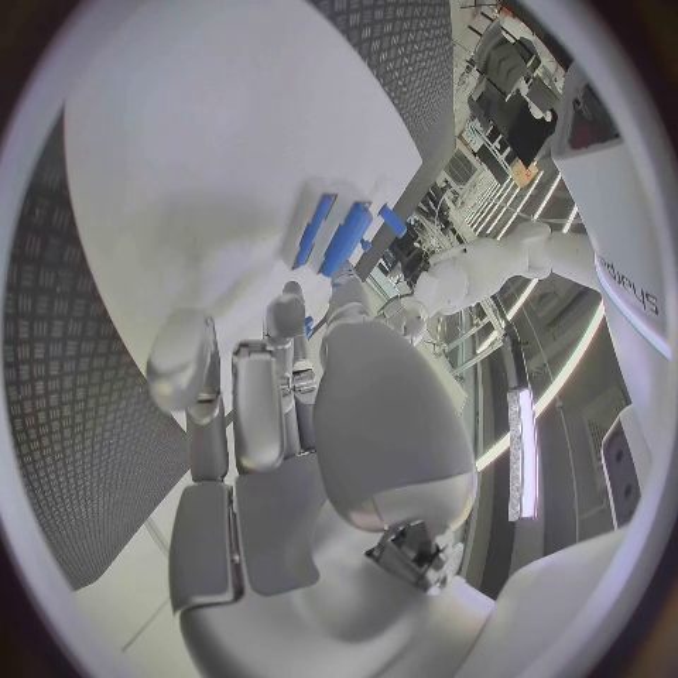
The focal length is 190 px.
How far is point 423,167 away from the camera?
272mm

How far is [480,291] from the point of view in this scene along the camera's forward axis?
336mm

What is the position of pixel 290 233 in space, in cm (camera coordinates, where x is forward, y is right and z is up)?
(12.1, -2.9, 5.7)

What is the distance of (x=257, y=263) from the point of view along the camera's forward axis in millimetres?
116

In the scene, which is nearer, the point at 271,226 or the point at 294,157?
the point at 294,157

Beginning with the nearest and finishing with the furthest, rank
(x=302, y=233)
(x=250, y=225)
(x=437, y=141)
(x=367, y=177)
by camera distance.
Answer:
(x=250, y=225) < (x=302, y=233) < (x=367, y=177) < (x=437, y=141)

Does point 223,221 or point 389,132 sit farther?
point 389,132

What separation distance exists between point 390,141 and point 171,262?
0.18 m

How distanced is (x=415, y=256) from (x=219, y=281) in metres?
1.80

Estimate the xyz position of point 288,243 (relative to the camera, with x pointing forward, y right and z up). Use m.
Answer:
(0.126, -0.031, 0.053)

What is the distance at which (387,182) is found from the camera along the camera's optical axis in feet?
0.64

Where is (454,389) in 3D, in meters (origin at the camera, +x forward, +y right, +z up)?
(1.170, 0.859, -0.290)

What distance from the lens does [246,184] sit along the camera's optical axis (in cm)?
6.9

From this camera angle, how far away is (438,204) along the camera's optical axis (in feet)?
1.91

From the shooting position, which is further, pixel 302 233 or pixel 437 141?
pixel 437 141

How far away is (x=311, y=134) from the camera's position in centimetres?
7.5

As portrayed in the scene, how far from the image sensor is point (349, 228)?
135 mm

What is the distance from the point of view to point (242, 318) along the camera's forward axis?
14.5 centimetres

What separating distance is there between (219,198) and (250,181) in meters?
0.02

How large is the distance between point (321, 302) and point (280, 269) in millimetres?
199

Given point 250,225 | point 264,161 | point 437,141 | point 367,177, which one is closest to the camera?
point 264,161

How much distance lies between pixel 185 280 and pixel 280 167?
64 mm

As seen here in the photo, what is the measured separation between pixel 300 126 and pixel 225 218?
49 millimetres
